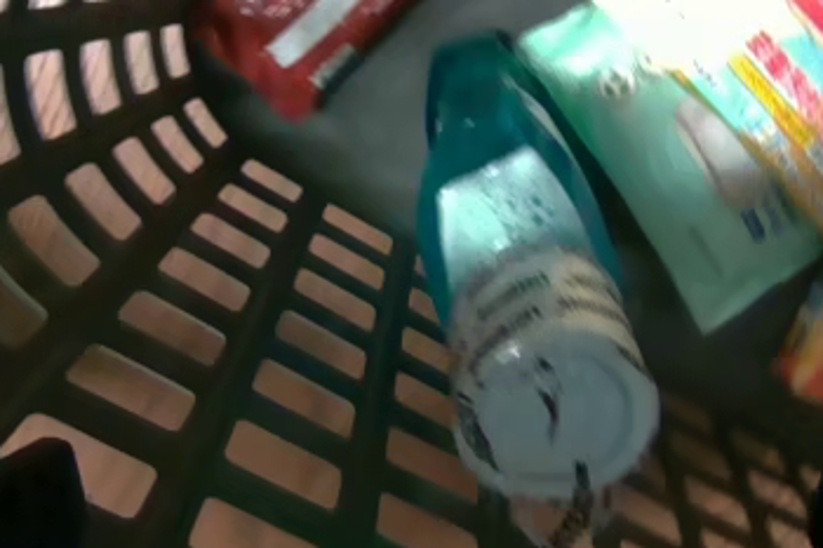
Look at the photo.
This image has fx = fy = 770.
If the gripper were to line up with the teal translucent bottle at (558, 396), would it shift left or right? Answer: To grasp the teal translucent bottle, the jaws have to slide right.
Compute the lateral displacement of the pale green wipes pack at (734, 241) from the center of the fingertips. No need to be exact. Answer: The left/right gap between the gripper fingers and the pale green wipes pack measures 101 millimetres right.
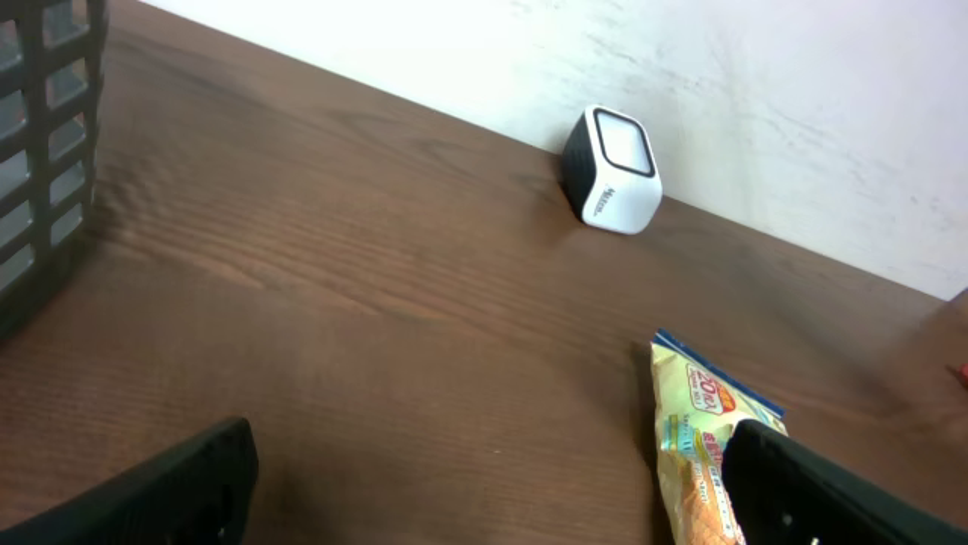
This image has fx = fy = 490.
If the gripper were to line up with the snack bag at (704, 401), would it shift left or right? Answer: To grasp the snack bag, the jaws have to slide right.
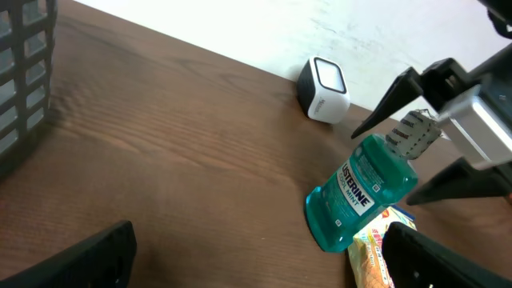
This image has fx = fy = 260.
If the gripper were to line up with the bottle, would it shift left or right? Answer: To grasp the bottle, the jaws have to slide right.
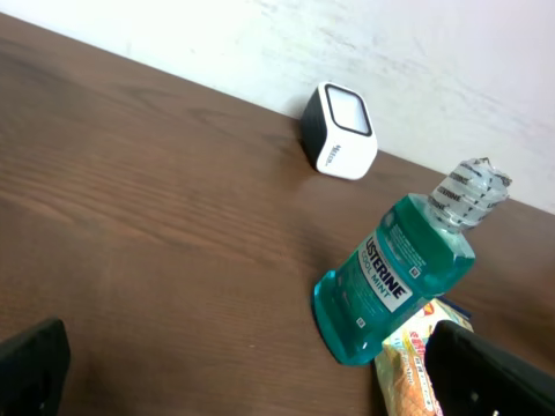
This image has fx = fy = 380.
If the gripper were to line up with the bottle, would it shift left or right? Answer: To grasp the bottle, the jaws have to slide right.
